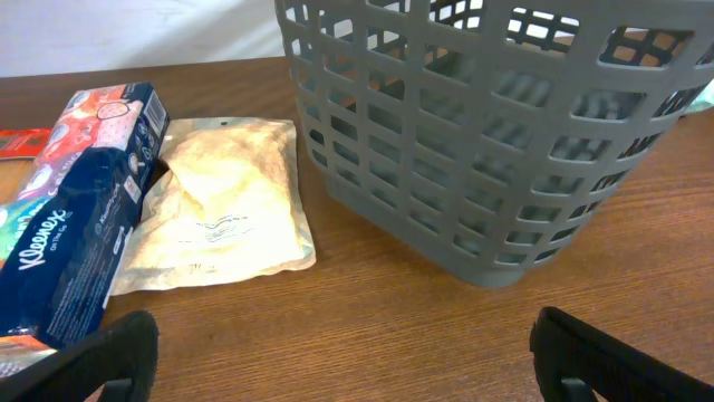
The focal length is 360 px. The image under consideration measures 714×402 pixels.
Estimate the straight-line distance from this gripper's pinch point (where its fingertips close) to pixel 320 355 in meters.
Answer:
0.153

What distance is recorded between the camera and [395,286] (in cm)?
27.1

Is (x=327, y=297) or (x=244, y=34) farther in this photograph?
(x=244, y=34)

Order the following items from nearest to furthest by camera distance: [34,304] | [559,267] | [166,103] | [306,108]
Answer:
[34,304] < [306,108] < [559,267] < [166,103]

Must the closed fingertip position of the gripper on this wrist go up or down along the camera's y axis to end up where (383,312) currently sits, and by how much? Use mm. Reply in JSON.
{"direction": "down", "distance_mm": 44}

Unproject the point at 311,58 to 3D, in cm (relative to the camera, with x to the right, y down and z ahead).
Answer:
(-2.8, -8.8, 22.2)

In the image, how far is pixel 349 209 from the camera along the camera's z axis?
0.328m

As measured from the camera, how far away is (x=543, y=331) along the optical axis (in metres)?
0.085

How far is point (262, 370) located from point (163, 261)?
11.7 centimetres

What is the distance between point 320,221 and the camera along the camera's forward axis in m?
0.317

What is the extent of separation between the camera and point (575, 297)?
10.52 inches

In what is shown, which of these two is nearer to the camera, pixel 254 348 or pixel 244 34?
pixel 254 348

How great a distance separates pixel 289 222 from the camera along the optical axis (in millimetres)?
296

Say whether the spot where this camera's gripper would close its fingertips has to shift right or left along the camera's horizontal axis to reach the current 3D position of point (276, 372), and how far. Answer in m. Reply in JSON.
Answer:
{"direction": "left", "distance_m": 0.050}

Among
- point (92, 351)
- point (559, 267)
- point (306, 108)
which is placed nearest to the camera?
point (92, 351)

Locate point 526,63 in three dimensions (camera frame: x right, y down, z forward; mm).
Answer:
(66, -54, 141)

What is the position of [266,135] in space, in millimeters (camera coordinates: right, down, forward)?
(-97, -69, 381)

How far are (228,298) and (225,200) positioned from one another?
0.297ft

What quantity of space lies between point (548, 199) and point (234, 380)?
208mm

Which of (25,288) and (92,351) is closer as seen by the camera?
(92,351)

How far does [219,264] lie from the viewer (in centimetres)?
26.7

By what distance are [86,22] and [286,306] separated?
1.646 feet

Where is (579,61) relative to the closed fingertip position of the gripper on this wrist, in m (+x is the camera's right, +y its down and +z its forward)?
(0.081, -0.084, 0.035)

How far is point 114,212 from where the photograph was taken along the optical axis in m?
0.269

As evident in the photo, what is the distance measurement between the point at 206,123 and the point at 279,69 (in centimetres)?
18.0

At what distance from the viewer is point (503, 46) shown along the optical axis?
0.463ft
